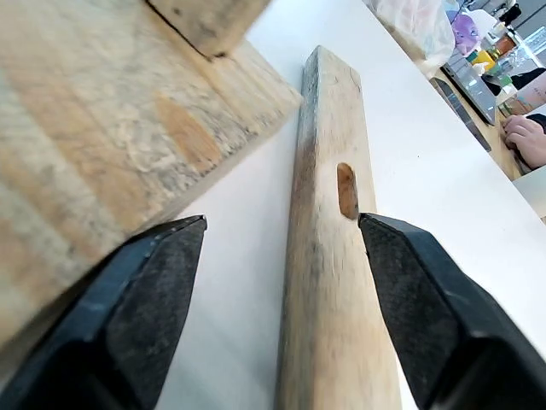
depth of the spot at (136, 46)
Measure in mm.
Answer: ~90 mm
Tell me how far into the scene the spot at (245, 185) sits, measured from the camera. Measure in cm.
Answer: ~11.7 cm
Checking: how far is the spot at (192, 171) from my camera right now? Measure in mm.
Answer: ~84 mm
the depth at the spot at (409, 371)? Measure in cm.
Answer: ~6.6 cm
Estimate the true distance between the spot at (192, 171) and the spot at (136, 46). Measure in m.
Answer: ~0.049 m
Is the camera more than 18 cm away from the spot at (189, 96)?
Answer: no
